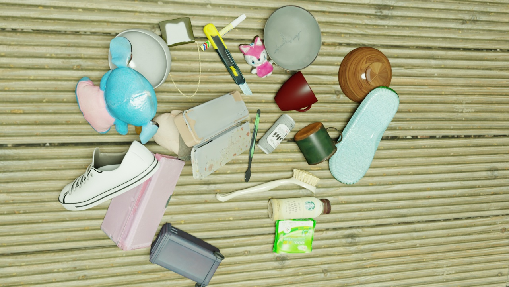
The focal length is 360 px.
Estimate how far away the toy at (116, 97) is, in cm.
77.0
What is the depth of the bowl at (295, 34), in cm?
88.6
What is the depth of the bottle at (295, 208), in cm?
95.7
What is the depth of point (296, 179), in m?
0.91
